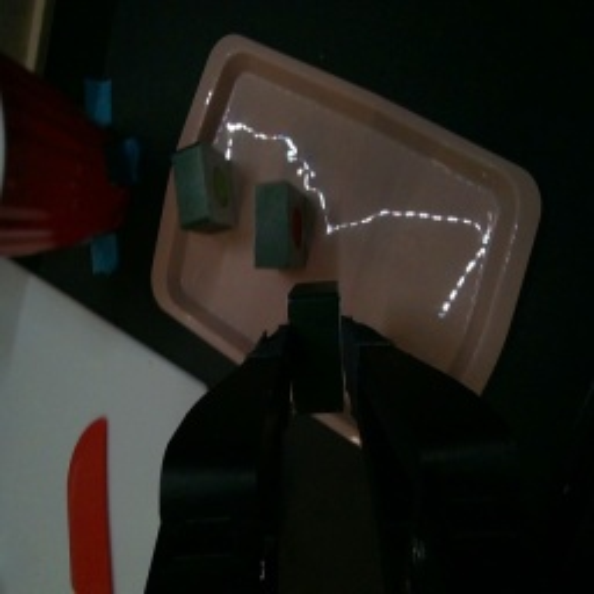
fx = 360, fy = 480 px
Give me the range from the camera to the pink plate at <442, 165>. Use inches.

7.9 inches

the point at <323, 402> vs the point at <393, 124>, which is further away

the point at <393, 124>

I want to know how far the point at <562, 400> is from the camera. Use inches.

7.6 inches

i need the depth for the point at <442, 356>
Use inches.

8.1 inches

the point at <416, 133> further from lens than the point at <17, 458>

no

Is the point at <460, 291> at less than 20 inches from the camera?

yes

